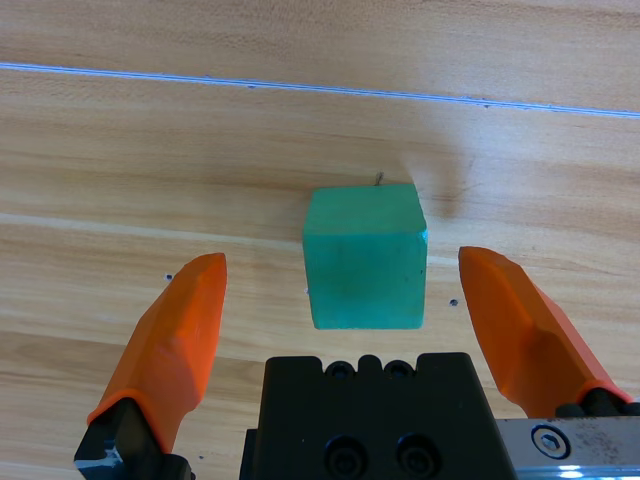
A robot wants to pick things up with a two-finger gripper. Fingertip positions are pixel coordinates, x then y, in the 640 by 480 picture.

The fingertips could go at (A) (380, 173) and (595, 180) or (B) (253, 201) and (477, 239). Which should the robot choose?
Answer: B

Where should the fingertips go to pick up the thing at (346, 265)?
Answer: [[289, 243], [445, 238]]

